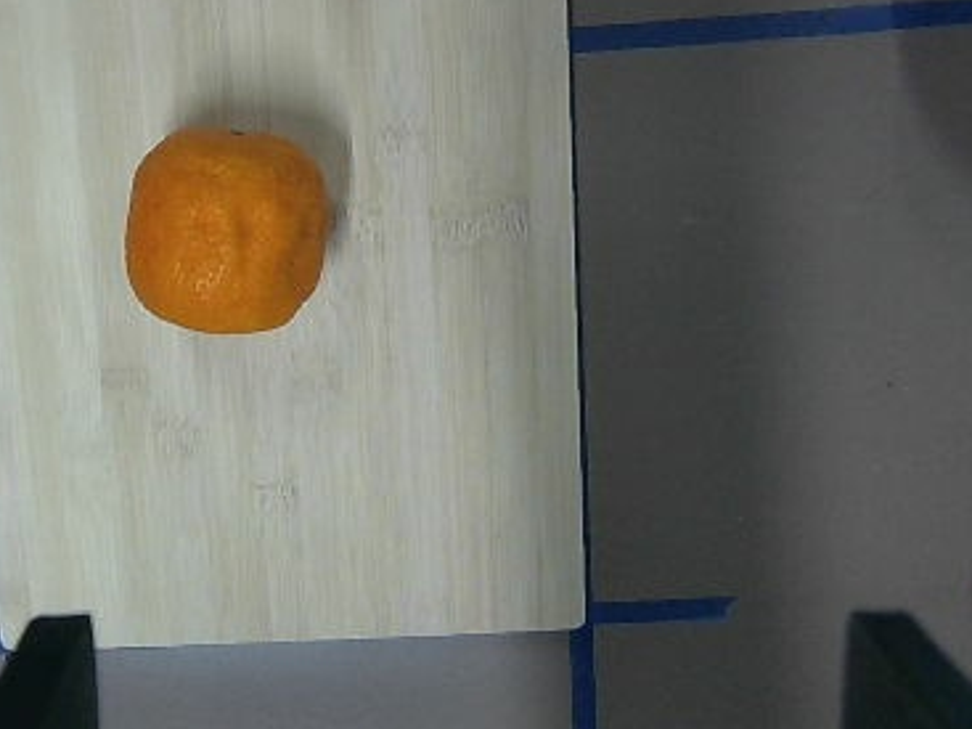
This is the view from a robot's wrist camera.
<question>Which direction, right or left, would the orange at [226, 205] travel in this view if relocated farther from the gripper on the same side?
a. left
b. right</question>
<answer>a</answer>
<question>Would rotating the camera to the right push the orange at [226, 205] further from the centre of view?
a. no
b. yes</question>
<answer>b</answer>
